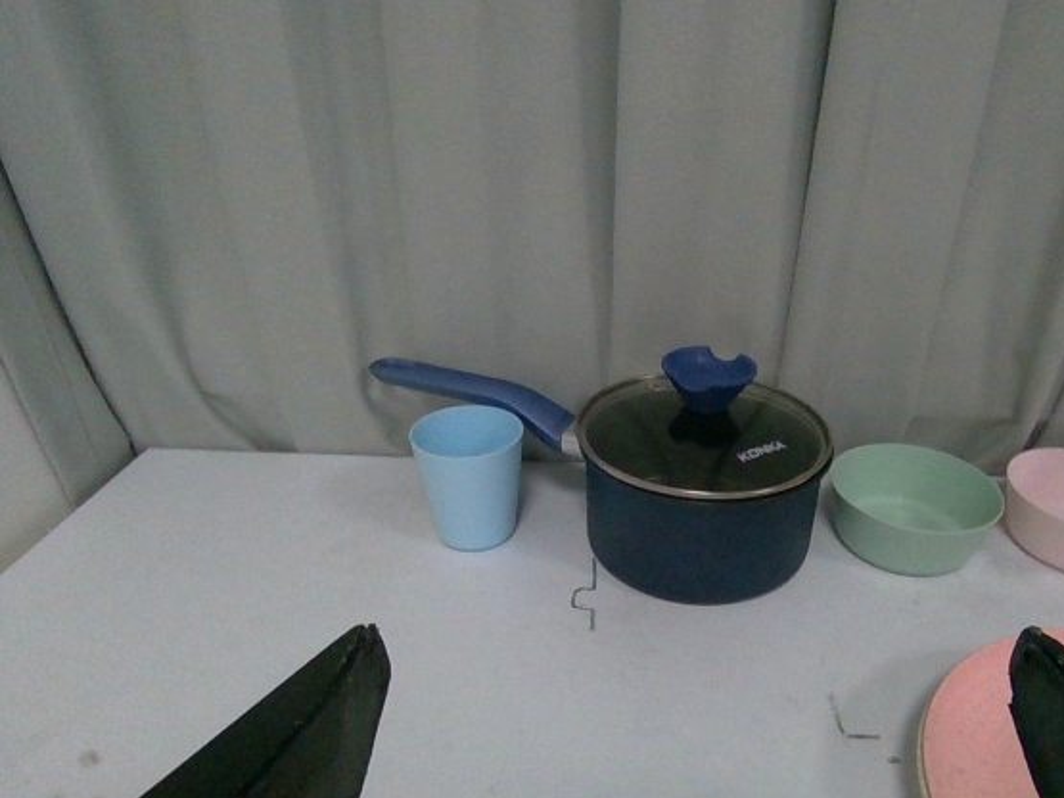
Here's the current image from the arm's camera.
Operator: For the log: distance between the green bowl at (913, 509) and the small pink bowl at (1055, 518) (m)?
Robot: 0.101
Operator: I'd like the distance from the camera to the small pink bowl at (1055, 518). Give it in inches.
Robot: 20.5
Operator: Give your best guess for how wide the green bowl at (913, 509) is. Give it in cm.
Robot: 11.8
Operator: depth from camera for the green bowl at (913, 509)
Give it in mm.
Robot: 593
